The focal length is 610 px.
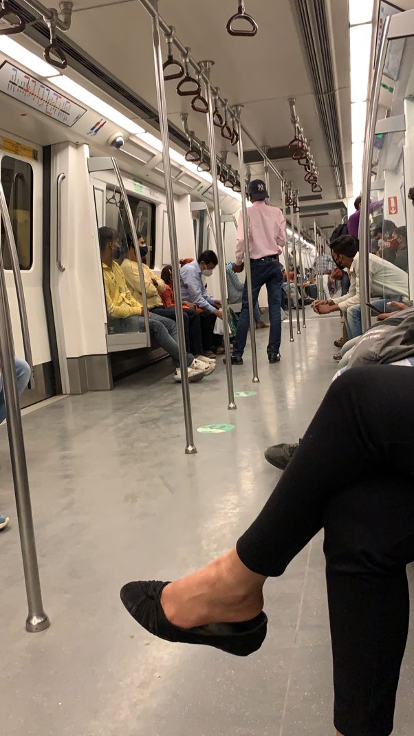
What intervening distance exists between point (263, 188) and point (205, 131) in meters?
1.18

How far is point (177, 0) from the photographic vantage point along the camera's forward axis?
12.2ft

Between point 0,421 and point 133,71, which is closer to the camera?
point 0,421

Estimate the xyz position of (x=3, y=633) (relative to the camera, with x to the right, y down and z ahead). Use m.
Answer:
(-0.54, 0.70, 1.60)

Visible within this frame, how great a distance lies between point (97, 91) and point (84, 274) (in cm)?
154

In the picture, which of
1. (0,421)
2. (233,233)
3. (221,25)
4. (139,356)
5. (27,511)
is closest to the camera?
(27,511)

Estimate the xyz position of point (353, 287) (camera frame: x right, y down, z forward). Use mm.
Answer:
(1301, -714, 5423)

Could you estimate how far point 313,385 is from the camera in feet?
16.0

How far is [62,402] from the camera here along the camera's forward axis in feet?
16.8

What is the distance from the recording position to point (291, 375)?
549 centimetres

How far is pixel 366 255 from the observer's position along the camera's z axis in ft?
9.74

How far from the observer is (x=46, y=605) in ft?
5.65

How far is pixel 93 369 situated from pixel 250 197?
2664mm

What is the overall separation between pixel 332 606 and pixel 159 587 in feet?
1.37

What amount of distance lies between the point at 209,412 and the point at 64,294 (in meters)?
2.08

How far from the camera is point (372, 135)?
8.89 feet

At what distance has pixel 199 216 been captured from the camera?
33.6 feet

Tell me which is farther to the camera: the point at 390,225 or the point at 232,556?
the point at 390,225

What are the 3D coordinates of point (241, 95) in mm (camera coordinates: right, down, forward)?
(326, -2565, 5688)

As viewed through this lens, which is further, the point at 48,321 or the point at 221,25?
the point at 48,321

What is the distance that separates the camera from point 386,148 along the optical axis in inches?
125

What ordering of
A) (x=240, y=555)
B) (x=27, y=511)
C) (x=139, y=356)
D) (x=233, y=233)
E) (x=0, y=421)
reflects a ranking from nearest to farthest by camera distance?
(x=240, y=555), (x=27, y=511), (x=0, y=421), (x=139, y=356), (x=233, y=233)

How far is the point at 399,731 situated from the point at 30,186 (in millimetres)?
5036
